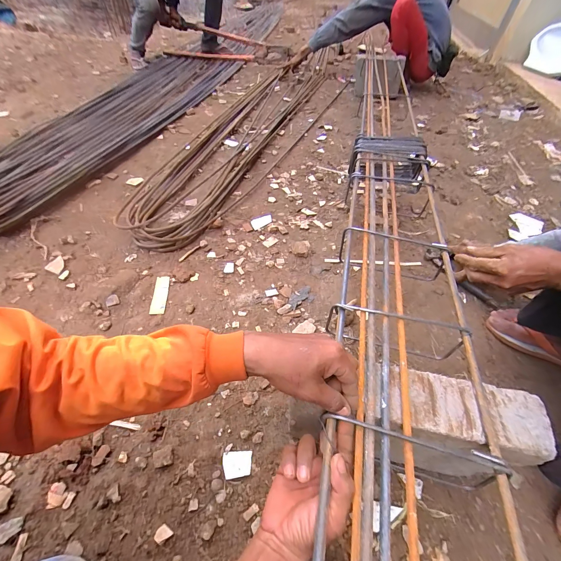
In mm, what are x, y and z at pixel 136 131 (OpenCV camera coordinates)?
(-619, -641, 1189)

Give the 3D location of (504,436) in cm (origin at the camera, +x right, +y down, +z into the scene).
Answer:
(25.4, 17.7, 31.5)

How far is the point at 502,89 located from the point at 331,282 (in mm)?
2171

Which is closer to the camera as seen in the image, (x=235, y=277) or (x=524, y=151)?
(x=235, y=277)

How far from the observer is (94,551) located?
0.39 m

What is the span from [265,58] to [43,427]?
90.51 inches

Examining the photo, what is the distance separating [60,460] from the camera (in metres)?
0.45

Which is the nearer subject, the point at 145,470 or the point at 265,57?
the point at 145,470

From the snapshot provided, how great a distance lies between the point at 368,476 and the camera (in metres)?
0.29

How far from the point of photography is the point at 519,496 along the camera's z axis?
0.43 m

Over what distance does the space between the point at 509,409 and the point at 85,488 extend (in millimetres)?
619

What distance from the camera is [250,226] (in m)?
0.86

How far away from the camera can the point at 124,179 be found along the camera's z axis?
1.01 m

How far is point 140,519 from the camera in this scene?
414mm

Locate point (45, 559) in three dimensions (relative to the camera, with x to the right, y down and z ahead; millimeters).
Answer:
(-323, 383, 380)

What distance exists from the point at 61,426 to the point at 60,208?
2.805 feet

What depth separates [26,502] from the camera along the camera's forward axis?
0.42m

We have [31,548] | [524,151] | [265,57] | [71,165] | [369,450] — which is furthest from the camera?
[265,57]

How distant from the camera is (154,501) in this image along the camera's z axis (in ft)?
1.41

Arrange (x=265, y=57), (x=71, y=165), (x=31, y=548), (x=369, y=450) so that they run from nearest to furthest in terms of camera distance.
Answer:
(x=369, y=450), (x=31, y=548), (x=71, y=165), (x=265, y=57)

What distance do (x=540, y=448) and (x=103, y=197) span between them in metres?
1.18

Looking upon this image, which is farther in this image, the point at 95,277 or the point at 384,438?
the point at 95,277

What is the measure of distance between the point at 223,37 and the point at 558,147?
7.110 feet
